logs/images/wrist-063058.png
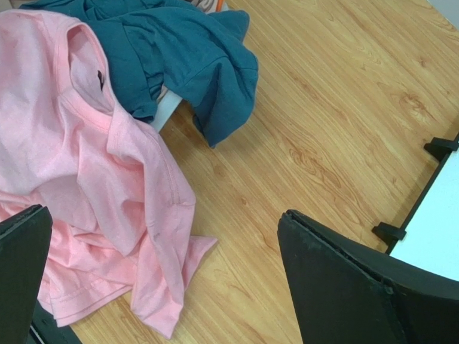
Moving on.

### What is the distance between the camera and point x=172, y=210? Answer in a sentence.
The range from the camera to point x=172, y=210 is 40.4 cm.

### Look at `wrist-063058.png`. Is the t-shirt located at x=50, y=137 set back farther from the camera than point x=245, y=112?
no

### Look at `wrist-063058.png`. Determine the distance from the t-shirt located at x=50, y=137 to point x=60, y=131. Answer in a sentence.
The distance from the t-shirt located at x=50, y=137 to point x=60, y=131 is 1.1 cm.

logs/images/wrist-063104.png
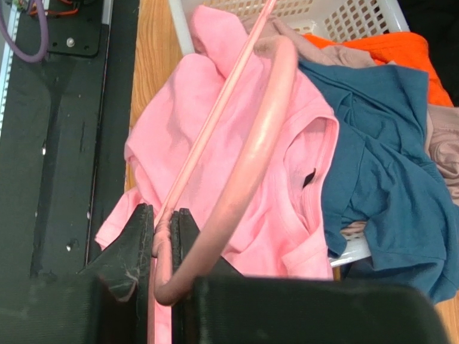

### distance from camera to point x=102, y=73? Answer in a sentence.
Point x=102, y=73 is at a depth of 48.2 cm.

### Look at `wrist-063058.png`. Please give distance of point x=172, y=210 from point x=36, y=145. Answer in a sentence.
As the crow flies, point x=172, y=210 to point x=36, y=145 is 15.2 cm.

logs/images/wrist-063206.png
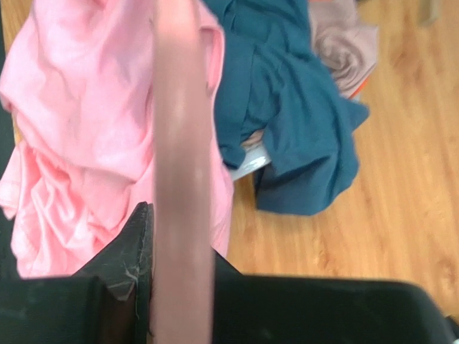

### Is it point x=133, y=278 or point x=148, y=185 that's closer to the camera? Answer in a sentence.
Between point x=133, y=278 and point x=148, y=185, the one more in the foreground is point x=133, y=278.

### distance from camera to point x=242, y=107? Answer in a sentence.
Along the camera's viewing axis, point x=242, y=107 is 41.5 cm out.

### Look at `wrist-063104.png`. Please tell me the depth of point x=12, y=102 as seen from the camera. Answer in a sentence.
Point x=12, y=102 appears at a camera distance of 43.9 cm.

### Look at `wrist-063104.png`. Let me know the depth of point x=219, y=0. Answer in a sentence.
Measured from the camera, point x=219, y=0 is 47.9 cm away.

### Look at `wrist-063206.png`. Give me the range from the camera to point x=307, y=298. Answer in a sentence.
Point x=307, y=298 lies at roughly 3.5 cm from the camera.

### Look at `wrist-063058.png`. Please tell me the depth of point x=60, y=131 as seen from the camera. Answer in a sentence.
The distance from the camera to point x=60, y=131 is 36.0 cm.

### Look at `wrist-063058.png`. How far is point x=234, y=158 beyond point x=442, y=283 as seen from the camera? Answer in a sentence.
The extra depth of point x=234, y=158 over point x=442, y=283 is 43.8 cm.

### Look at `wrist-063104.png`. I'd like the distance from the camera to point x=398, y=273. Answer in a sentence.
Point x=398, y=273 appears at a camera distance of 42.2 cm.

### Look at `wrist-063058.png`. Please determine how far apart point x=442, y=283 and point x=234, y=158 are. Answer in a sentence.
In the real scene, point x=442, y=283 and point x=234, y=158 are separated by 44.1 cm, point to point.

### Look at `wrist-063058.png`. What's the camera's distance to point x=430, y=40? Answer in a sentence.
The camera is separated from point x=430, y=40 by 63.8 cm.

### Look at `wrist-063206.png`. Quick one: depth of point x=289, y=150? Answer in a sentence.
Relative to the camera, point x=289, y=150 sits at a depth of 37.7 cm.

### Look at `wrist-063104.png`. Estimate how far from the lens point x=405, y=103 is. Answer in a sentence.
The camera depth at point x=405, y=103 is 45.5 cm.

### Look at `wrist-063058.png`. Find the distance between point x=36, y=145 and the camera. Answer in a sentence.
Point x=36, y=145 is at a depth of 34.7 cm.

